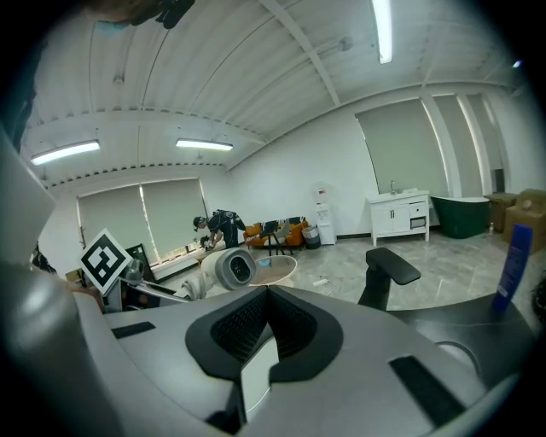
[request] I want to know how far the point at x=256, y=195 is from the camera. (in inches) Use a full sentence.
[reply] The distance between the lens and the point at x=256, y=195 is 141.6 inches.
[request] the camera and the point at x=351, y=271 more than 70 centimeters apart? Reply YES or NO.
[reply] YES
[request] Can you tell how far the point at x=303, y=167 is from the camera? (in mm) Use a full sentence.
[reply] Seen from the camera, the point at x=303, y=167 lies at a depth of 2658 millimeters.
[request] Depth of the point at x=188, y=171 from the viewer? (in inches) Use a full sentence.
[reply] From the viewpoint of this photo, the point at x=188, y=171 is 123.1 inches away.
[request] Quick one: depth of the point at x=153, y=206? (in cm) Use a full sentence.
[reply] Measured from the camera, the point at x=153, y=206 is 253.1 centimeters away.
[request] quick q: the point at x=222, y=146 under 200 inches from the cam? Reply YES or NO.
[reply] YES
